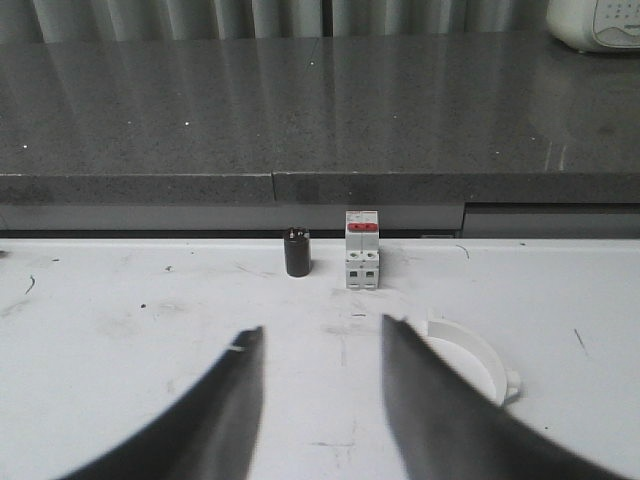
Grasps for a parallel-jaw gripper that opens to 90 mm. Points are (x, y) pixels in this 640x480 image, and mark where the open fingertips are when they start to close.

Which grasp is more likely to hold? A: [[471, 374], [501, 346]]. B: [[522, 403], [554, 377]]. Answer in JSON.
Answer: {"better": "A", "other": "misses"}

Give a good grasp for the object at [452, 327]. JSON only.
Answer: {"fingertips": [[461, 359], [491, 336]]}

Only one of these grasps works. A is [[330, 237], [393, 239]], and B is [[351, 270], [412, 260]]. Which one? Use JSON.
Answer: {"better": "A", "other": "misses"}

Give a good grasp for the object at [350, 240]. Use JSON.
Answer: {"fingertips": [[336, 244], [387, 244]]}

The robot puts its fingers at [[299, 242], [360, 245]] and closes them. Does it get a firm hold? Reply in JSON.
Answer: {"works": false, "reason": "slips"}

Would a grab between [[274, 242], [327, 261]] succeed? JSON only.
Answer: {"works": true}

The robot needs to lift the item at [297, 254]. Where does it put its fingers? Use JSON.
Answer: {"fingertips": [[267, 252], [328, 253]]}

